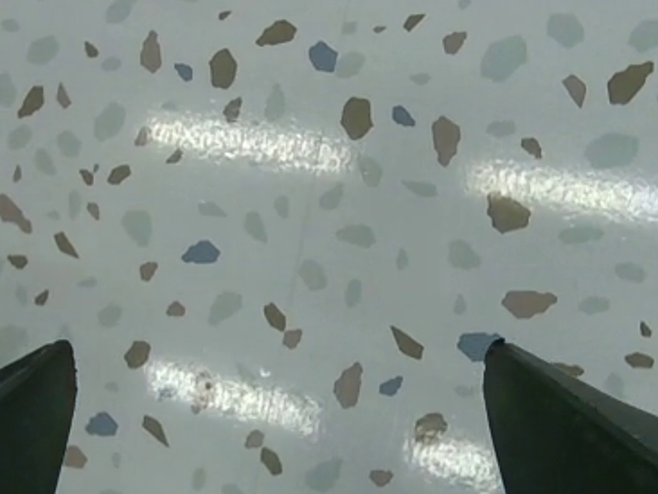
Operator: Compute the depth of point 374,284 in camera coordinates. (in cm)
Robot: 31.4 centimeters.
Operator: Report the point-to-point distance between point 292,232 and point 374,284. (in cm)
Robot: 4.5 centimeters.
Operator: Find the real distance, not the image one, between point 437,478 and point 373,243. (in cm)
Robot: 10.5 centimeters.
Operator: What's the range from the camera to point 437,478, in cm?
Robot: 30.2 centimeters.
